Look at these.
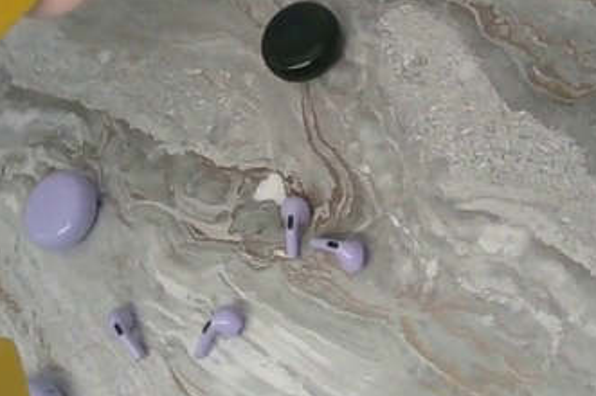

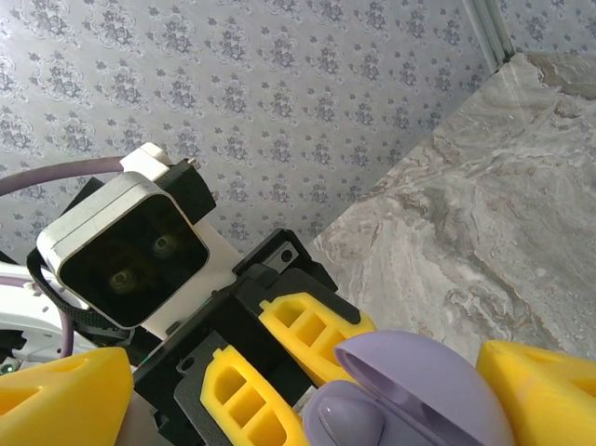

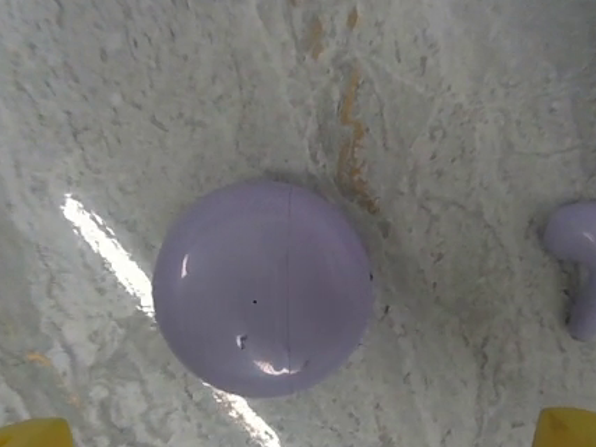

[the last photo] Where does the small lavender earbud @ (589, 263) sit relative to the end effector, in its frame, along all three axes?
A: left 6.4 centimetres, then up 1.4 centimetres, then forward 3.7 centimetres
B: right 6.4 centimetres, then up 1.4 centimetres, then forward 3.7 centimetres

B

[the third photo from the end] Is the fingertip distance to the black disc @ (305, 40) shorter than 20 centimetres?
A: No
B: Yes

A

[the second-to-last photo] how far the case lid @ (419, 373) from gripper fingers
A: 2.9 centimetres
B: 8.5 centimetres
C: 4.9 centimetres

A

